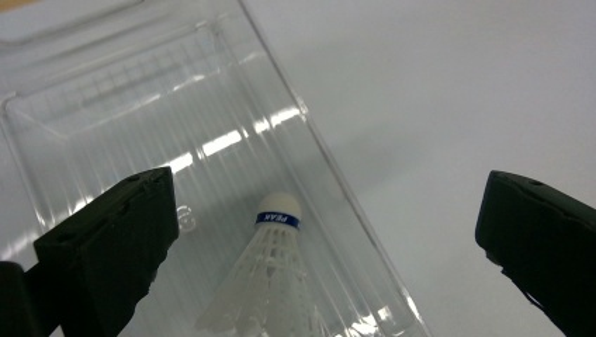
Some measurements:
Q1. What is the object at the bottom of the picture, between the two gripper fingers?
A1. A white shuttlecock

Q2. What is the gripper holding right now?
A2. Nothing

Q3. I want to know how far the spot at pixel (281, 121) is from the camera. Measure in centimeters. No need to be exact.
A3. About 21 cm.

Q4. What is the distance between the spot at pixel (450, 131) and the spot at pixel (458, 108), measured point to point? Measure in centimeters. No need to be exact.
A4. About 2 cm.

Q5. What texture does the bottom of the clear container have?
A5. It has a pattern of parallel ridges.

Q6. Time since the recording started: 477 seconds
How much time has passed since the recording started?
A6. 477 seconds have passed since the recording started.

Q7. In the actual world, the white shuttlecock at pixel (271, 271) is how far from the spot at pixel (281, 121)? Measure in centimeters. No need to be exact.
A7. About 10 cm.

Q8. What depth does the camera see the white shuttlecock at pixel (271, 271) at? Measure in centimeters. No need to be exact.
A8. About 19 cm.

